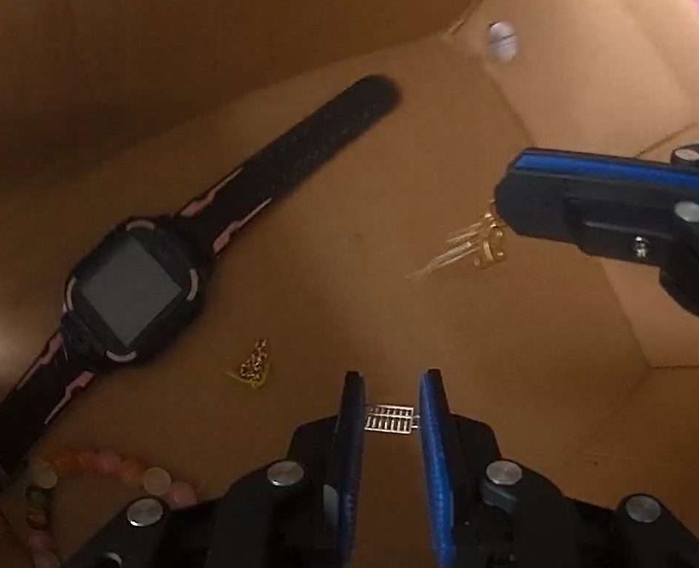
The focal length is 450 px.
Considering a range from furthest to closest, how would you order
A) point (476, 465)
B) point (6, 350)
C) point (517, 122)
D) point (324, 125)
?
1. point (517, 122)
2. point (324, 125)
3. point (6, 350)
4. point (476, 465)

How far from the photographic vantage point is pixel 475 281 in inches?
7.03

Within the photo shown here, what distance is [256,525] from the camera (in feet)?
0.210

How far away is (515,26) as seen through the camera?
167mm

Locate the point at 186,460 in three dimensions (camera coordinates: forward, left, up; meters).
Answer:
(0.139, 0.056, -0.060)

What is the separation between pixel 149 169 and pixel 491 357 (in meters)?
0.151

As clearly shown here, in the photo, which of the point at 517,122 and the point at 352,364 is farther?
the point at 517,122

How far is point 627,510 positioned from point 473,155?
159 millimetres

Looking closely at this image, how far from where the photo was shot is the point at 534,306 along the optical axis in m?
0.186

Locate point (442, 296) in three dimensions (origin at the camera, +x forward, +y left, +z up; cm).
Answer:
(17.3, -3.6, -0.5)

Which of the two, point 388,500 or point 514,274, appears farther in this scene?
point 514,274

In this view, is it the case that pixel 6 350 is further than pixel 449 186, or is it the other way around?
pixel 449 186

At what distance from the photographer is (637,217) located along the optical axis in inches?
3.40

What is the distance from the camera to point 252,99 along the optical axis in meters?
0.165

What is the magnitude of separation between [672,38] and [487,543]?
0.532 feet

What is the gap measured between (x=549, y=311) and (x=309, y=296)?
107 millimetres

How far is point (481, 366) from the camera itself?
0.570ft

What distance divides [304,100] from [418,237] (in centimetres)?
7.1

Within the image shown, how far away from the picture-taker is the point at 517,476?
0.246ft

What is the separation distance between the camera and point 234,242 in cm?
15.5

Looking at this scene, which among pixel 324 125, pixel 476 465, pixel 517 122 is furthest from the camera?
pixel 517 122

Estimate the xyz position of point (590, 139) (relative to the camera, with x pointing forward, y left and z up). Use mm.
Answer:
(169, -103, 63)

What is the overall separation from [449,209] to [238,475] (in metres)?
0.130
